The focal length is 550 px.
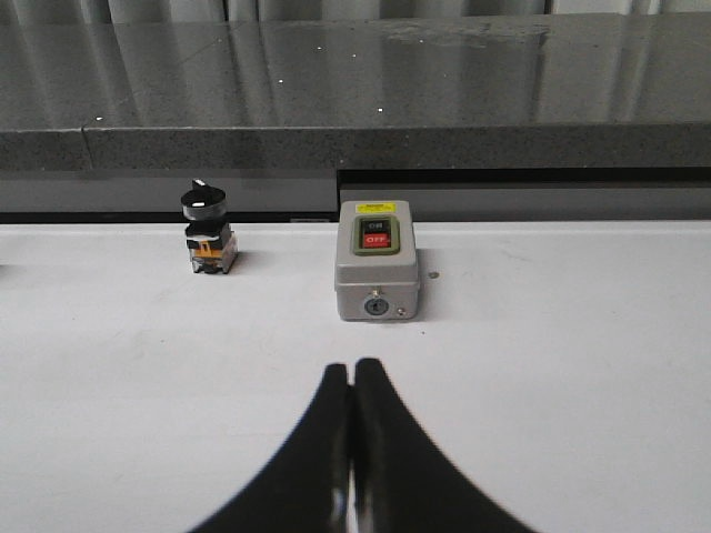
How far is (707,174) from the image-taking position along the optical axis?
0.480m

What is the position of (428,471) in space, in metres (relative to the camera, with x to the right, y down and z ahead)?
(0.010, 0.029, 0.073)

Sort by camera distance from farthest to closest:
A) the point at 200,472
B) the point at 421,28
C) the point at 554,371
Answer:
the point at 421,28
the point at 554,371
the point at 200,472

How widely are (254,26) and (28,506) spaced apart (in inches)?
31.09

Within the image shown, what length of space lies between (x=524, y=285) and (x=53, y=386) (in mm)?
333

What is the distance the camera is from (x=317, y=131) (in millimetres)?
465

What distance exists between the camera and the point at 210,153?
48.1 centimetres

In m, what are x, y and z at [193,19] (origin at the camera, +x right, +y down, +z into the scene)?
(-0.293, -0.435, 1.024)

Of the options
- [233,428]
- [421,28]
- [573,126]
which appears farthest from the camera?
[421,28]

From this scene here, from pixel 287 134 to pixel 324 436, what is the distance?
0.410 m

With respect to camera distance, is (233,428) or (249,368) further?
(249,368)

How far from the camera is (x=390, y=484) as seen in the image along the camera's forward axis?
0.070 m

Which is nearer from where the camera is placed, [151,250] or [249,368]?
[249,368]

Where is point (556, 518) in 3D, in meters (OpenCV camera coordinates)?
(0.096, 0.124, 0.260)

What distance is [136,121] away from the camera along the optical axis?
1.614 feet

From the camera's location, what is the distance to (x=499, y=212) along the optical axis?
0.511 metres

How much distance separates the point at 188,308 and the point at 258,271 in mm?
65

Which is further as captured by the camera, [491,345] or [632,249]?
[632,249]

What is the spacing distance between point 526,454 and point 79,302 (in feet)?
1.103

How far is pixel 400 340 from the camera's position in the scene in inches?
14.64

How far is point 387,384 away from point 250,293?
0.336 meters

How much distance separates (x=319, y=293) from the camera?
1.386ft

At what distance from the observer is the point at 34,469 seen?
0.294 metres
